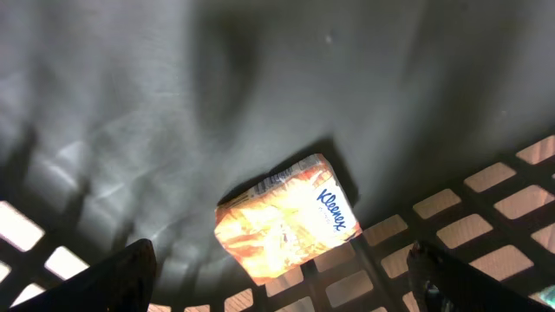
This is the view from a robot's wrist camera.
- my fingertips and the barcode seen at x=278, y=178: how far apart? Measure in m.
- 0.072 metres
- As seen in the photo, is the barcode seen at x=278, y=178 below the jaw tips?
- no
